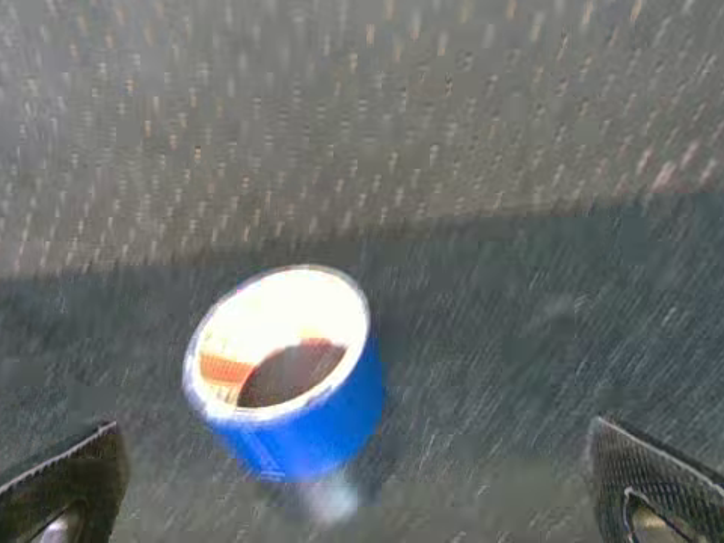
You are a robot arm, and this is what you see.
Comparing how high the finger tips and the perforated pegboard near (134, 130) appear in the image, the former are lower.
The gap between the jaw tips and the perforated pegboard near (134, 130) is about 30.1 cm.
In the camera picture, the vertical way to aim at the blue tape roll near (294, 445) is down.
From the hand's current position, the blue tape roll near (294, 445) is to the left.
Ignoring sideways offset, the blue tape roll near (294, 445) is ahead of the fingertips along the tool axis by 6.7 cm.
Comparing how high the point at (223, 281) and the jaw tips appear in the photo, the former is higher.
